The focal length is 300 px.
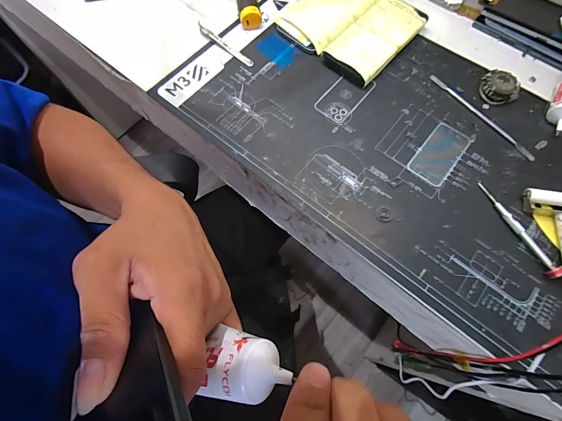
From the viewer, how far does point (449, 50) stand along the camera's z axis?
17.43 inches

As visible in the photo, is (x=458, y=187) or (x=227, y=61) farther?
(x=227, y=61)

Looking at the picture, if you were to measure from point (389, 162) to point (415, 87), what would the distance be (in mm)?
128

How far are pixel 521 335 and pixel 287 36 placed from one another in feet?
1.53

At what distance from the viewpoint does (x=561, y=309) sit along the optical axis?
0.31m

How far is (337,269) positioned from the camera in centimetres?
43.1

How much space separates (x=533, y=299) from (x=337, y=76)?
13.86 inches

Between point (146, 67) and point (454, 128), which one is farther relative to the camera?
point (146, 67)

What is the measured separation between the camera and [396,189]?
0.36 metres

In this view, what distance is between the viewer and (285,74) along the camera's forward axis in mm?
428

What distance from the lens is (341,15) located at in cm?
43.5

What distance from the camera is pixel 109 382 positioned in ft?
0.46

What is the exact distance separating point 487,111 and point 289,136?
268 mm

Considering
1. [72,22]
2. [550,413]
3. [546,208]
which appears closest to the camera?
[550,413]

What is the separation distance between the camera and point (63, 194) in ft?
0.96

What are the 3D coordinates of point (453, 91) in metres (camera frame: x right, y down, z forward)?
(0.237, -0.164, 0.415)

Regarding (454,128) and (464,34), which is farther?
(464,34)

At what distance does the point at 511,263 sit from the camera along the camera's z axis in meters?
0.33

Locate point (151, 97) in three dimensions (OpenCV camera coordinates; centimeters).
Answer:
(-17.9, -15.5, 41.6)

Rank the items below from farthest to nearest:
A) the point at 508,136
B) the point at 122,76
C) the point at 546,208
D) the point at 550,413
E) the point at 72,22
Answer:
the point at 72,22 → the point at 122,76 → the point at 508,136 → the point at 546,208 → the point at 550,413

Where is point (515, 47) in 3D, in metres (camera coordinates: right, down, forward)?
(0.346, -0.241, 0.444)

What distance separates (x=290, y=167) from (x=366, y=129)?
114 mm

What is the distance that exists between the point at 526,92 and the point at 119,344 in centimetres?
53.8
